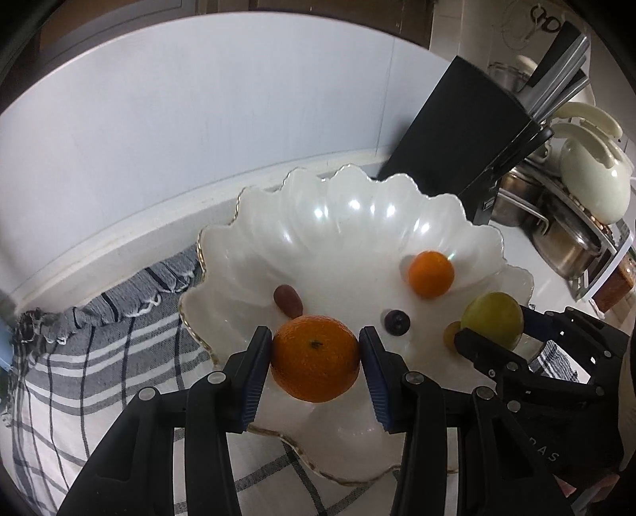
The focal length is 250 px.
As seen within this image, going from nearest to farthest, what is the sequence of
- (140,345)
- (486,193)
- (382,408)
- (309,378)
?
(382,408)
(309,378)
(140,345)
(486,193)

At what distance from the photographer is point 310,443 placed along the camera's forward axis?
9.6 cm

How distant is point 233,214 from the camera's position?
261mm

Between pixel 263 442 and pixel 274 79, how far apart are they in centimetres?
31.9

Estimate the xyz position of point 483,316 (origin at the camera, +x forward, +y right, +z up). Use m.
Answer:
(0.127, 0.107, -0.030)

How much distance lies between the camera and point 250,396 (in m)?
0.07

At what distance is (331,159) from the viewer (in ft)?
1.01

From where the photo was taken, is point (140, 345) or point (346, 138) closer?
point (140, 345)

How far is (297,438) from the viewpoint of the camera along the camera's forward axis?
0.10 m

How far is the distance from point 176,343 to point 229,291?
73 millimetres

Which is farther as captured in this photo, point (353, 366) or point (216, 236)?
point (216, 236)

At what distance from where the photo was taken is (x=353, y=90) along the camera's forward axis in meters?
0.25

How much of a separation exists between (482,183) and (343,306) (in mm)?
201

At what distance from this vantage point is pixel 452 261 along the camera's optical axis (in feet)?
0.76

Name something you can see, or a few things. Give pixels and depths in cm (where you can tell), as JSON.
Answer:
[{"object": "small mandarin", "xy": [431, 274], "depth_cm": 20.2}, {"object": "small tan fruit", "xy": [451, 335]}, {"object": "grey checked cloth", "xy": [99, 337]}, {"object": "dark grape", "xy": [396, 320], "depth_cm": 18.8}, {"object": "white scalloped bowl", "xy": [357, 222], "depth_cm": 26.0}, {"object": "reddish-brown date-like fruit", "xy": [286, 298], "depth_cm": 19.6}]

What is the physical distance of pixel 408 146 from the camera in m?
0.27

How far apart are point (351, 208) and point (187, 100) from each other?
20.4 cm

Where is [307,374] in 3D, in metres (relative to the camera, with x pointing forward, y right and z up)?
(0.100, -0.003, -0.046)
